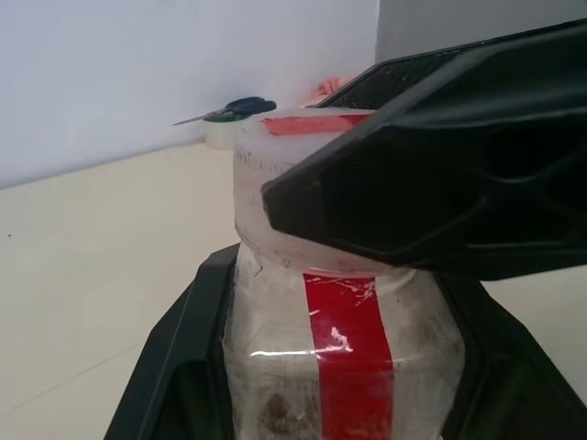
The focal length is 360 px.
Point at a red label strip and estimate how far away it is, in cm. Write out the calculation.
Pixel: (355, 366)
Edges: (317, 360), (389, 352)
Size in the image = sqrt((389 - 317)^2 + (360 - 352)^2) = 72 px
Physical size ≈ 1.2 cm
Depth = focal length * physical size / size in the image = 360 * 1.2 / 72 = 6.0 cm
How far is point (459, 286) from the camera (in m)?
0.07
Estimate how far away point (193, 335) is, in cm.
6.2
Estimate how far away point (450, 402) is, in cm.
6.3
